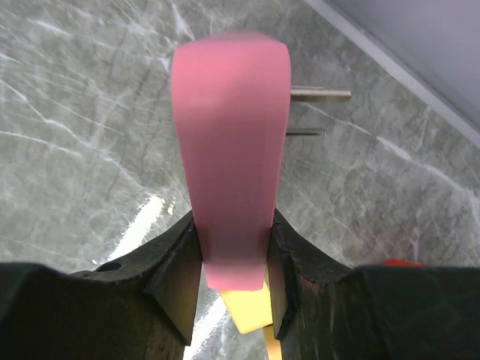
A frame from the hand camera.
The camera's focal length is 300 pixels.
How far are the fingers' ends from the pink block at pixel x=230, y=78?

8.5 centimetres.

